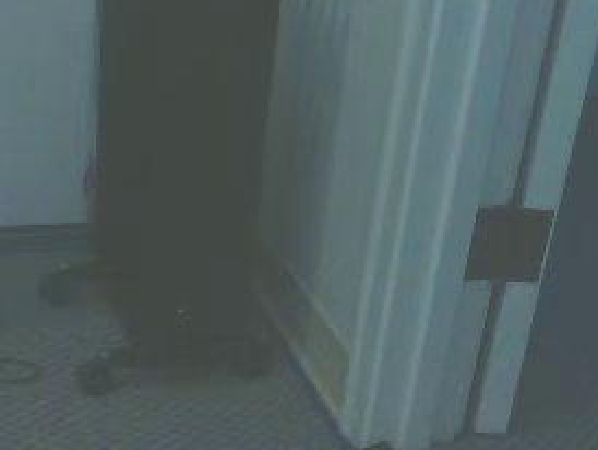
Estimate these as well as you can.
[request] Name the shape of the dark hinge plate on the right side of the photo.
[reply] Roughly square
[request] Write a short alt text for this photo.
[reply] Dark wheeled object beside white door trim
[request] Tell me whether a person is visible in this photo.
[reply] No, there is no person in view.
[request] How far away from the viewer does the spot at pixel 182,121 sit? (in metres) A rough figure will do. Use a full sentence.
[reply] The camera sees the spot at pixel 182,121 at a depth of 1.8 m.
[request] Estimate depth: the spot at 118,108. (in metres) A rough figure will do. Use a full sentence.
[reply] From the look of it, the spot at 118,108 is 1.9 m from the camera.
